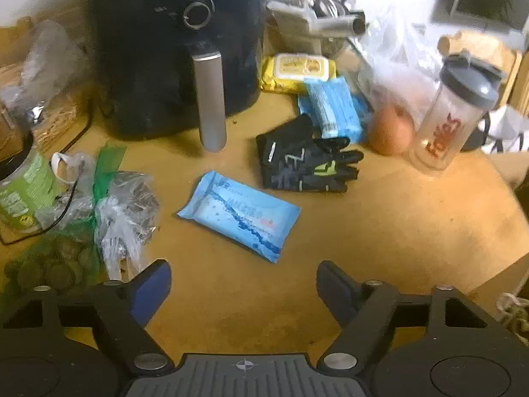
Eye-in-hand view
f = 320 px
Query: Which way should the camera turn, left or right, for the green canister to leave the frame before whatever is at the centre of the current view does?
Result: Right.
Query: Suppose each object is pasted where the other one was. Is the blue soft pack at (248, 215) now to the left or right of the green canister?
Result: Left.
